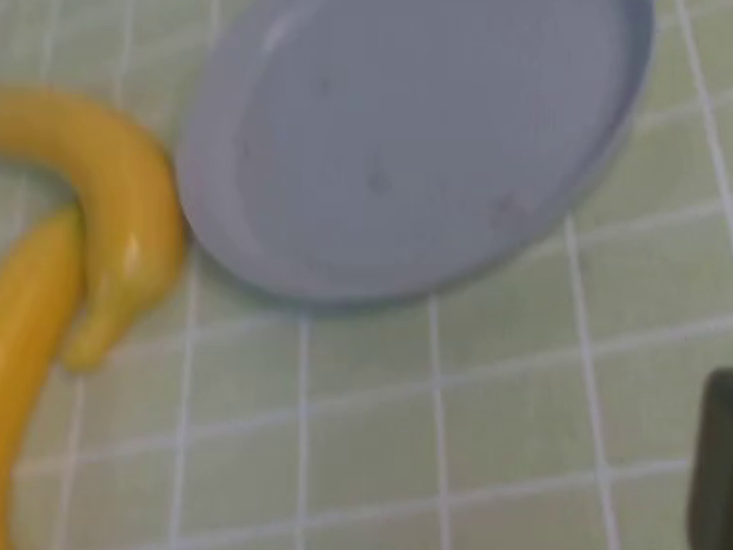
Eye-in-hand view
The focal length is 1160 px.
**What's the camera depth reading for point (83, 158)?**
~0.460 m.

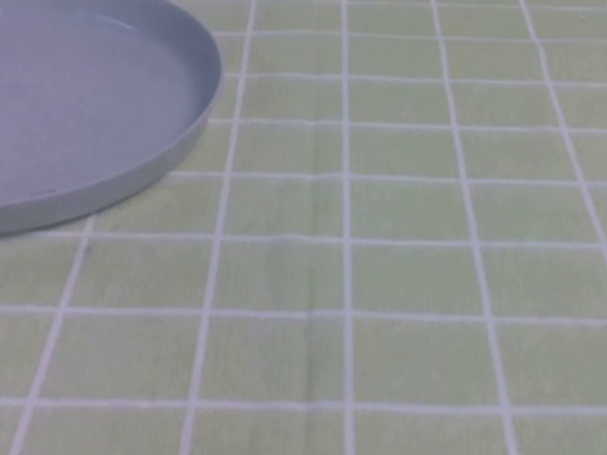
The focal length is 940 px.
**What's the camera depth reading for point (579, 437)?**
~0.283 m.

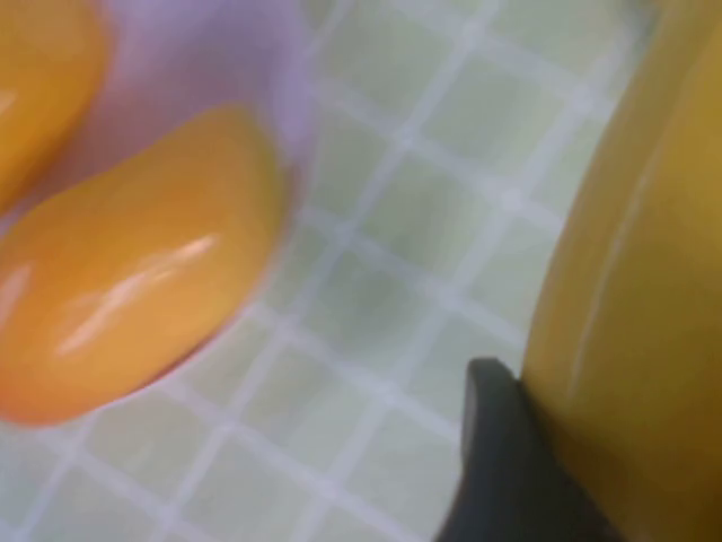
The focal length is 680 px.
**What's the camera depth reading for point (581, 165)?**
~0.247 m.

